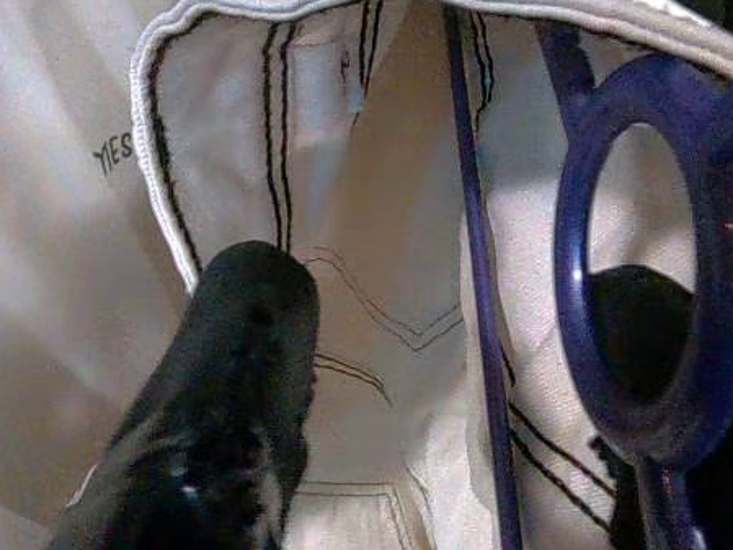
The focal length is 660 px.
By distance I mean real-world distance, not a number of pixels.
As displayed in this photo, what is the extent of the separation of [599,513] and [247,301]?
0.063 m

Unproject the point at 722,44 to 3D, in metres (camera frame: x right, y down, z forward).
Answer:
(0.035, -0.023, 0.062)

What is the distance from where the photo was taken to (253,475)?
0.218 feet

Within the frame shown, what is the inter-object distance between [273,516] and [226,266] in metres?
0.033

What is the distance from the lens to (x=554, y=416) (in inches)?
4.39

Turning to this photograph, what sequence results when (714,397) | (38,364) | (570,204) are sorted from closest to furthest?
(714,397), (570,204), (38,364)

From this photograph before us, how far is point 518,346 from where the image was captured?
0.127 m

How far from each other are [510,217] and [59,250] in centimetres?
25.9

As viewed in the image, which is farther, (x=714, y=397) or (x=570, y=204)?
(x=570, y=204)

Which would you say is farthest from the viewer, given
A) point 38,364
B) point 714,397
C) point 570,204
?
point 38,364

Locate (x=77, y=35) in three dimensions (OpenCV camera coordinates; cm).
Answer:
(-13.2, -11.0, 30.0)

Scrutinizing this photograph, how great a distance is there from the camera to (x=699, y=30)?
0.210ft

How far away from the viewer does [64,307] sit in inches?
12.86

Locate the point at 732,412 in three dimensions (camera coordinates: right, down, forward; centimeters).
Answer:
(3.4, 1.3, 6.1)

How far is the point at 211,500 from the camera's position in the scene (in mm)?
63

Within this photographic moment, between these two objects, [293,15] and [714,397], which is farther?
[293,15]

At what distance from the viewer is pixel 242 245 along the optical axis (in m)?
0.093

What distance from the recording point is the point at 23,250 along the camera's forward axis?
305 millimetres

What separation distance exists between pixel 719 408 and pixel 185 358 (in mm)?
53

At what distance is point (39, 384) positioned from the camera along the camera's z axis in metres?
0.323

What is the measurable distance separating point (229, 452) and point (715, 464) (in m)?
0.047
